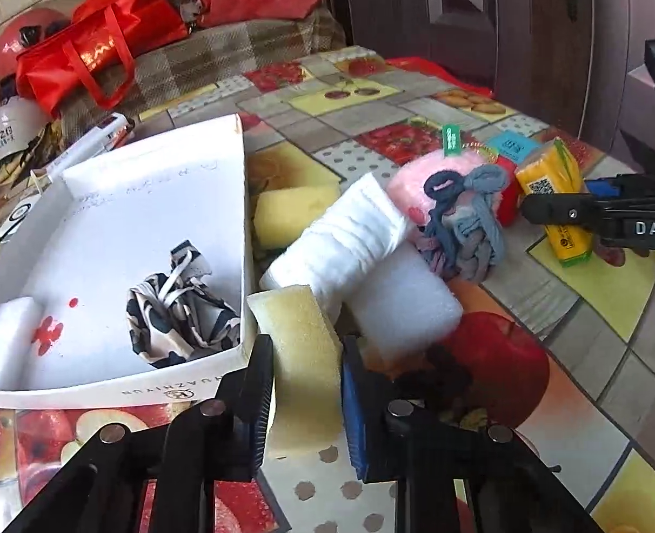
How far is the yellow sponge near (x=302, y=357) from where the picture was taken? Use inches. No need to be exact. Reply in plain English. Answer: It's roughly 4 inches from the lens.
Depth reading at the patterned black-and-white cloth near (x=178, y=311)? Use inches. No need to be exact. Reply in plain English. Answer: Roughly 6 inches.
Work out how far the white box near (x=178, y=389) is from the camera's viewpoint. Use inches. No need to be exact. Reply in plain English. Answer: Depth: 5 inches.
